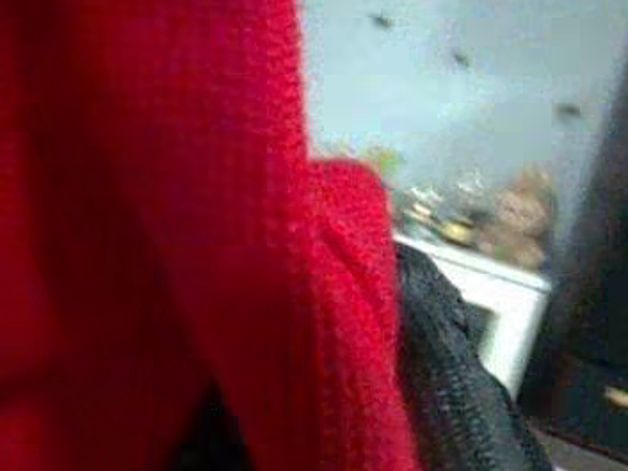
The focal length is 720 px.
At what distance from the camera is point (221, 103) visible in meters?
0.055

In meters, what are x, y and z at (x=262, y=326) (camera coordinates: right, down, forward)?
(-0.004, 0.007, 0.056)

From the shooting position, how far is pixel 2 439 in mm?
73

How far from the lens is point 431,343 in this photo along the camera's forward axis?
0.068m

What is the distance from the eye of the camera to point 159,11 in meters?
0.055

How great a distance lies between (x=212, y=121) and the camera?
0.055m

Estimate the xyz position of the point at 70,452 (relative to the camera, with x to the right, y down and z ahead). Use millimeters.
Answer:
(-25, 22, 73)

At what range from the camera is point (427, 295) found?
0.237 ft

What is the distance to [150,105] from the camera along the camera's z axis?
56 millimetres

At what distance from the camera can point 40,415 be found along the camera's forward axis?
7.3 cm

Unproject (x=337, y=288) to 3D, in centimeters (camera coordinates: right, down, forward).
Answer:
(0.2, 0.4, 5.7)

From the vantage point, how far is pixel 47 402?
0.237ft

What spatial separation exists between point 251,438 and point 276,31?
0.033 meters
